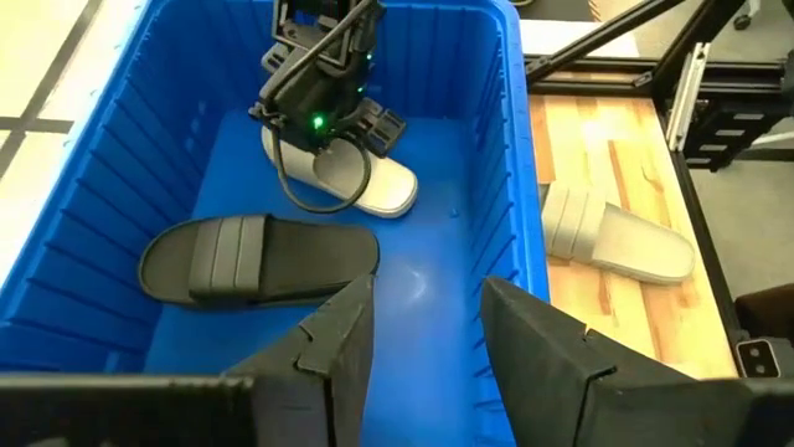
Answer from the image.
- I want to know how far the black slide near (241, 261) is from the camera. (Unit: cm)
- 41.5 centimeters.
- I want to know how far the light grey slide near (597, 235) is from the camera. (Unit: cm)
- 48.8 centimeters.
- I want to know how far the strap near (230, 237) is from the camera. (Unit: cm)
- 42.5 centimeters.
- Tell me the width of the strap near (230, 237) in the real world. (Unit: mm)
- 72 millimeters.
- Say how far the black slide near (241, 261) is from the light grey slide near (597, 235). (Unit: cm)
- 41.2 centimeters.
